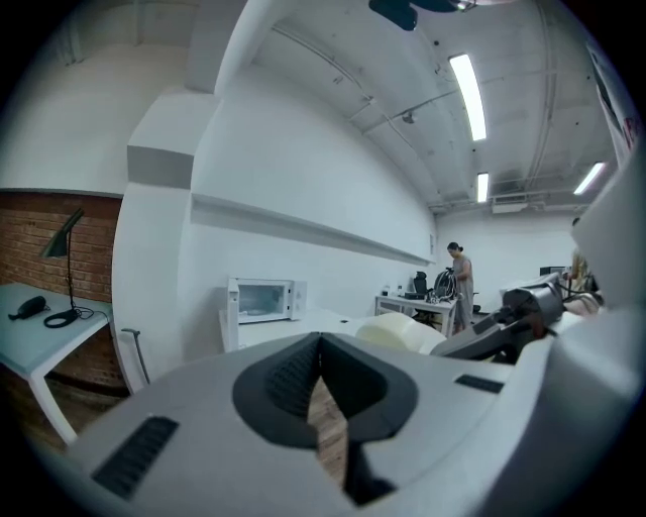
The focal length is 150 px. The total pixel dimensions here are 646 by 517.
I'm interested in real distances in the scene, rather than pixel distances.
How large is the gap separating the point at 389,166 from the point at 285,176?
211.9 centimetres

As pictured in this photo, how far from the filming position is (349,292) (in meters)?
1.737

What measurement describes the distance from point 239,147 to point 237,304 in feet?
3.505

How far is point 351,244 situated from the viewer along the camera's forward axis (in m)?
1.780

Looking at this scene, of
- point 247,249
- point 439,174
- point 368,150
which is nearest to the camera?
point 247,249

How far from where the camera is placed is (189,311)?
2.531ft

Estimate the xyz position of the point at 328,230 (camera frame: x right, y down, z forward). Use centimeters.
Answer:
(5.4, -28.1, 149.5)

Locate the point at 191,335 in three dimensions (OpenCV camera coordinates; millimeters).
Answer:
(-874, 510, 758)

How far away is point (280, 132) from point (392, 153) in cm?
215.7

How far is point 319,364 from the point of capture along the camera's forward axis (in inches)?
3.95

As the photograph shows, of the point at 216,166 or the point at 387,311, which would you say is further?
the point at 387,311

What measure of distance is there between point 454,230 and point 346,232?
186.93 inches

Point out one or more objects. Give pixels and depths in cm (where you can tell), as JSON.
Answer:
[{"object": "food", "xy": [397, 331]}, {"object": "person", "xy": [461, 279], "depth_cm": 188.0}, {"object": "microwave", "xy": [264, 299], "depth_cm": 103.4}]

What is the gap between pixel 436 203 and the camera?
3.723m

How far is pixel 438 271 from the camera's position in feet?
14.512

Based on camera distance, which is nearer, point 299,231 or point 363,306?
point 299,231

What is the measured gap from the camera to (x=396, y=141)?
1968 millimetres

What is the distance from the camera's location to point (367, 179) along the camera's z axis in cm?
181.0
